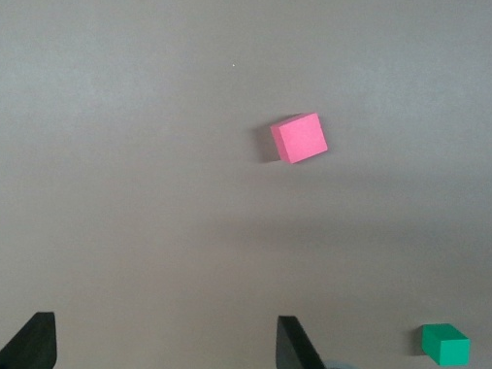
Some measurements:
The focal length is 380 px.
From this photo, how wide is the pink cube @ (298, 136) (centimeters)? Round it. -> 7
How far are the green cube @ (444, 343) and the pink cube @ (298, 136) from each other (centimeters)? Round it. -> 44
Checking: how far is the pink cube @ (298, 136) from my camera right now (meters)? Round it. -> 0.56
